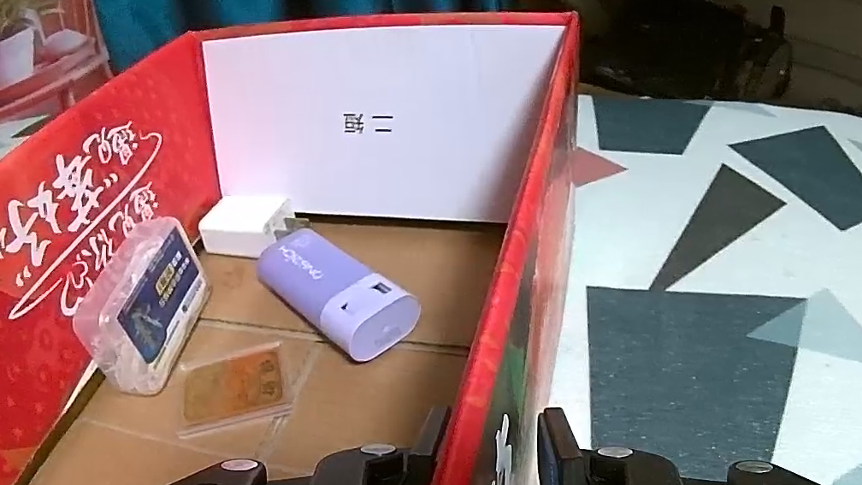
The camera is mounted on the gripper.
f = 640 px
open gripper how much for the lilac power bank? I need it in millimeters. -> Approx. 34 millimeters
Need to know the nearer one: the white charger block located at (240, 225) or the blue label located at (145, 317). -> The blue label
Tell me the distance from the viewpoint to the lilac power bank. I need it in millimeters. -> Approx. 254 millimeters
